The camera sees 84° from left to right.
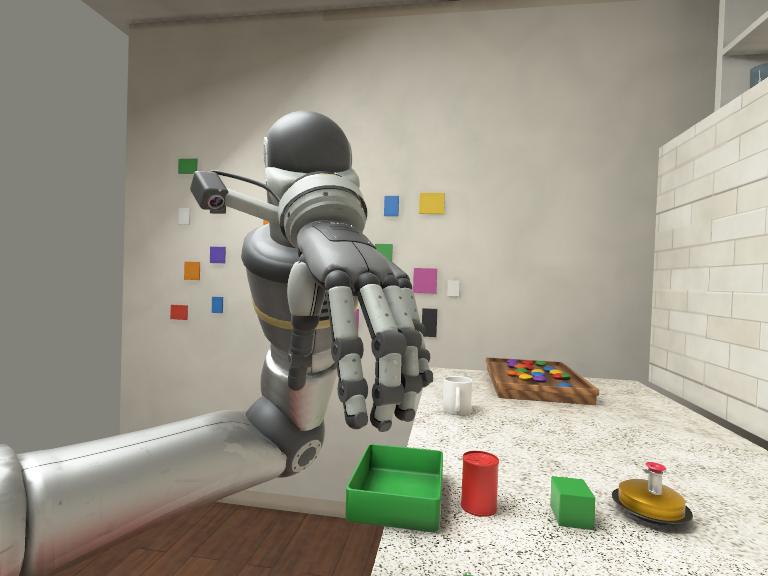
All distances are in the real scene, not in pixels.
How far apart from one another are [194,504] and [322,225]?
0.28m

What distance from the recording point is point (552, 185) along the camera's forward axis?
81.19 inches

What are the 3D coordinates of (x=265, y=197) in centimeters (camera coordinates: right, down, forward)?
(-64.2, -49.0, 229.9)

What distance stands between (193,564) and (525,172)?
2352 millimetres

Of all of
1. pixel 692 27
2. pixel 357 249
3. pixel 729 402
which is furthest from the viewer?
pixel 692 27

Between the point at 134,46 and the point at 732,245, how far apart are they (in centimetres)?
296.2

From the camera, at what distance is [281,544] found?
6.603ft

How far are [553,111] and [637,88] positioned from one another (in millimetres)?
385

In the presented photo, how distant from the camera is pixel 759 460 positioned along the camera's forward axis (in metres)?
0.91

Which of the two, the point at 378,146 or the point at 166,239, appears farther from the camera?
the point at 166,239

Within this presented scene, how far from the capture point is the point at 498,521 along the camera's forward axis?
0.64m

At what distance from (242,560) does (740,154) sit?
2.35 meters

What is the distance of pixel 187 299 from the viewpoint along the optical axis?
2.38 m

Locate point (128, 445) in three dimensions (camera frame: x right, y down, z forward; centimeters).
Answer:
(-20.8, 12.8, 34.5)

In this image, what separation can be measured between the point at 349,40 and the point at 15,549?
2.44 meters

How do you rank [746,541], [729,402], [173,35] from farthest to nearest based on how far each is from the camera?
[173,35] > [729,402] > [746,541]

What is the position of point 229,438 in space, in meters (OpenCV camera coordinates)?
(-0.145, 0.141, 0.399)

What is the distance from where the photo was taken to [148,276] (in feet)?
7.93

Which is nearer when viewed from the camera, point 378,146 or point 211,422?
point 211,422

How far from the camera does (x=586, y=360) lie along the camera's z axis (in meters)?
2.05

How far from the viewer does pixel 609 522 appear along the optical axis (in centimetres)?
64.9

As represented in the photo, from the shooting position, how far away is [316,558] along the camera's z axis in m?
1.92

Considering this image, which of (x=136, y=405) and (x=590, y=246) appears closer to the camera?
(x=590, y=246)
